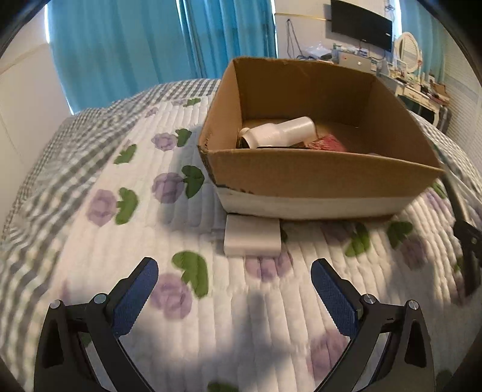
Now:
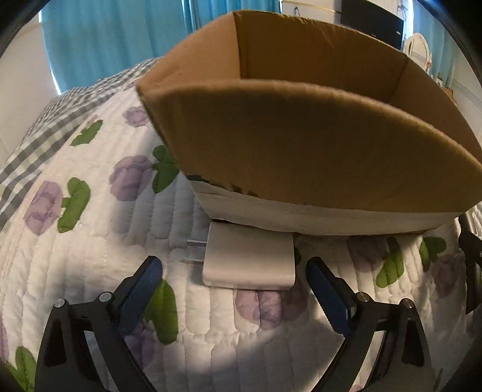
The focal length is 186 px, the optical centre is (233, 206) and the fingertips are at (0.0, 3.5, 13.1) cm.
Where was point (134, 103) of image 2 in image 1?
[158, 130]
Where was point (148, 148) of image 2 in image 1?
[178, 167]
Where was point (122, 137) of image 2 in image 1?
[155, 159]
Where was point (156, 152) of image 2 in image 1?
[184, 170]
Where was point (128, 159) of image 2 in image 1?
[164, 175]
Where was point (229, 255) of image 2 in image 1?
[240, 235]
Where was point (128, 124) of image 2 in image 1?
[158, 149]
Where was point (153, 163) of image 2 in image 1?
[183, 178]
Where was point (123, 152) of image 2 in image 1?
[158, 170]
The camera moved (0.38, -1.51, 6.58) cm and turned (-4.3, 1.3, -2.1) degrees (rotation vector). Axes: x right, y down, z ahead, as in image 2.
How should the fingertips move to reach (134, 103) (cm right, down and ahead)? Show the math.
In image 1: (158, 130)
Lens distortion: too large to triangulate
Depth by eye ≈ 18.3 cm
Right of the camera ≈ -12.5 cm
Down from the camera ≈ -13.0 cm
Offset = (right, down, depth) − fingertips = (-12.5, -13.0, 18.3) − (0.0, 3.5, 13.1) = (-12.5, -16.5, 5.2) cm
Between the fingers? no
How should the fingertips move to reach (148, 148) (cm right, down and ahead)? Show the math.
In image 1: (178, 167)
Lens distortion: too large to triangulate
Depth by eye ≈ 14.5 cm
Right of the camera ≈ -7.4 cm
Down from the camera ≈ -5.0 cm
Offset = (right, down, depth) − fingertips = (-7.4, -5.0, 14.5) − (0.0, 3.5, 13.1) = (-7.4, -8.5, 1.4) cm
Between the fingers? no
